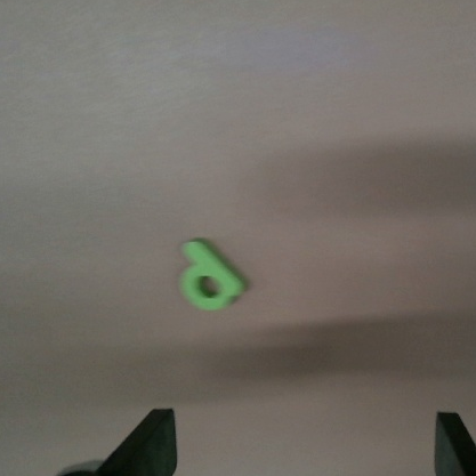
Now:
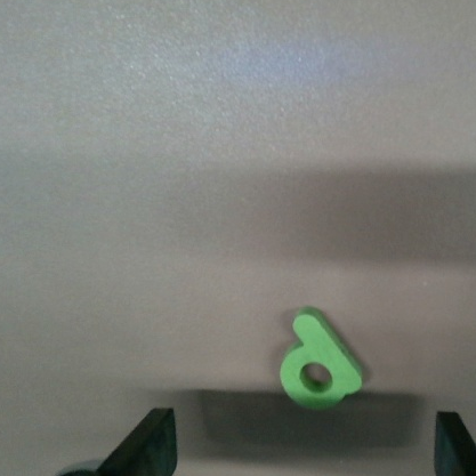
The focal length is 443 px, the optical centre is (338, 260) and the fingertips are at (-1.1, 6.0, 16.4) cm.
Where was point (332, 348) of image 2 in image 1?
[214, 263]
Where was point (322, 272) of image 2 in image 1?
[211, 212]
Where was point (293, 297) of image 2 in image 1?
[186, 231]
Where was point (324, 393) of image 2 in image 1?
[218, 297]
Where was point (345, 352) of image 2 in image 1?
[227, 267]
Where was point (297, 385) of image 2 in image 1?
[195, 293]
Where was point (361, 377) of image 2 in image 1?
[242, 284]
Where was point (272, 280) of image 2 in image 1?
[169, 220]
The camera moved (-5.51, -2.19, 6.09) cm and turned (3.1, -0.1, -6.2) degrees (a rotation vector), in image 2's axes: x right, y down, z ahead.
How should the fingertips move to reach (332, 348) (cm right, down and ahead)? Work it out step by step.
Match in image 1: (214, 263)
Lens distortion: small
With the camera's turn undone = (214, 263) rotated by (-3.1, 0.1, 6.2) degrees = (214, 274)
Disparity in x = 214 − 332 = -118 px
Pixels from centre = 214 − 338 = -124 px
Depth = (focal length × move right − pixels from centre × move ahead) / disparity = (443 × (-5.51) − (-124) × 6.09) / (-118) = (-2440.93 − (-755.16)) / (-118) = -1685.77 / (-118) = 14.3 cm
Right of the camera = (x − centre x) × depth / focal length = (332 − 338) × 14.3 / 443 = -0.2 cm
Down from the camera = (y − centre y) × depth / focal length = (348 − 260) × 14.3 / 443 = 2.8 cm
From the fingertips = (right, down, depth) − fingertips = (-0.2, 2.8, 14.3) − (-1.1, 6.0, 16.4) = (0.9, -3.2, -2.1) cm
Between the fingers? no
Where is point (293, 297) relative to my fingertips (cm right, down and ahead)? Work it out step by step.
Match in image 1: (186, 231)
Lens distortion: small
With the camera's turn undone = (186, 231) rotated by (-3.1, 0.1, 6.2) degrees = (190, 239)
Disparity in x = 190 − 293 = -103 px
Pixels from centre = 190 − 338 = -148 px
Depth = (focal length × move right − pixels from centre × move ahead) / disparity = (443 × (-5.51) − (-148) × 6.09) / (-103) = (-2440.93 − (-901.32)) / (-103) = -1539.61 / (-103) = 14.9 cm
Right of the camera = (x − centre x) × depth / focal length = (293 − 338) × 14.9 / 443 = -1.5 cm
Down from the camera = (y − centre y) × depth / focal length = (297 − 260) × 14.9 / 443 = 1.2 cm
From the fingertips = (right, down, depth) − fingertips = (-1.5, 1.2, 14.9) − (-1.1, 6.0, 16.4) = (-0.4, -4.8, -1.5) cm
Between the fingers? no
